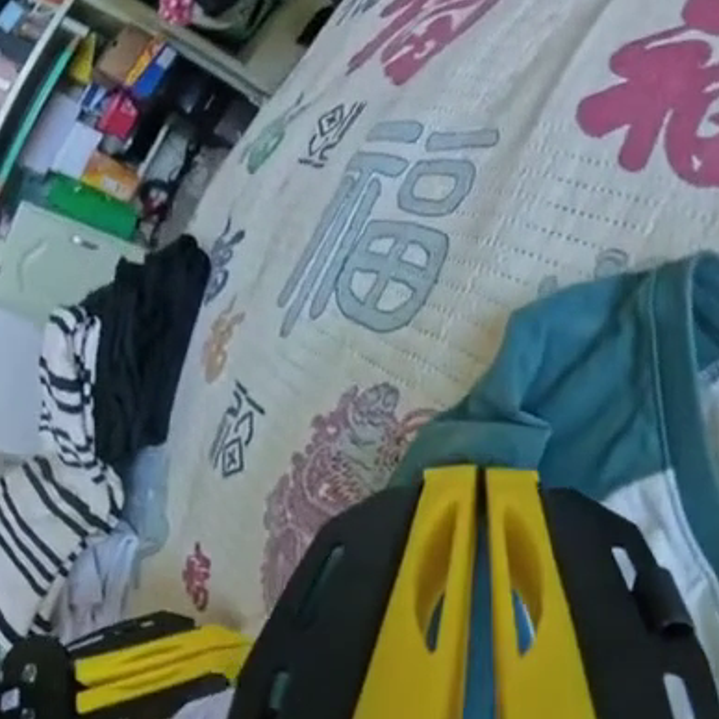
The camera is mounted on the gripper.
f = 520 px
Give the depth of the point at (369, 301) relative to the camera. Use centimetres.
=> ~28.0 cm
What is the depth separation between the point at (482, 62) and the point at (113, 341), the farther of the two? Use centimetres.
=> ~13.4 cm
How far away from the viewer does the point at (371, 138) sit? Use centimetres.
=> ~34.2 cm
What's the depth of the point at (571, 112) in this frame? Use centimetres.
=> ~22.3 cm
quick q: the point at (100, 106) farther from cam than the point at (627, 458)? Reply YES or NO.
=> YES
